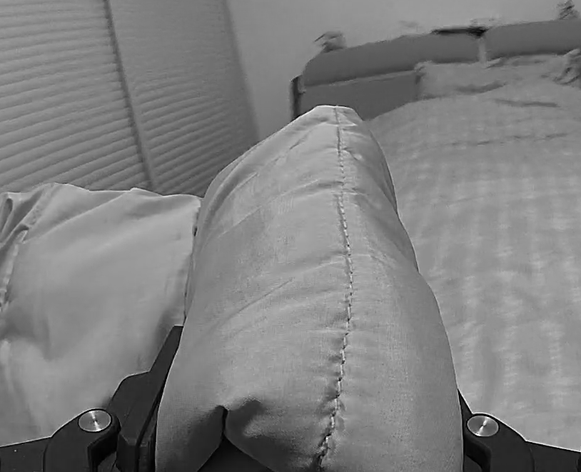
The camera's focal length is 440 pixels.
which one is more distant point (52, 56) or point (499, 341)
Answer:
point (52, 56)
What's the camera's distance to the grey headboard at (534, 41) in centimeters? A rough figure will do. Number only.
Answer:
145
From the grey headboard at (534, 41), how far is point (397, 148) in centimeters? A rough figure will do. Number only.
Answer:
84
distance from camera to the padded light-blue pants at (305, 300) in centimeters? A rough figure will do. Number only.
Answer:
8
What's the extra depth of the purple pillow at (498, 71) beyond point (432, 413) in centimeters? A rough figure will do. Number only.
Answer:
140
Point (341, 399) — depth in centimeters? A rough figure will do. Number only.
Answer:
7
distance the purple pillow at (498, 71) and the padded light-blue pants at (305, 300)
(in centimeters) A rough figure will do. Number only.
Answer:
171
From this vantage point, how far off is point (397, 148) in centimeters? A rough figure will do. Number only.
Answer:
128
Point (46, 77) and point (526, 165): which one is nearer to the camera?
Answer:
point (526, 165)
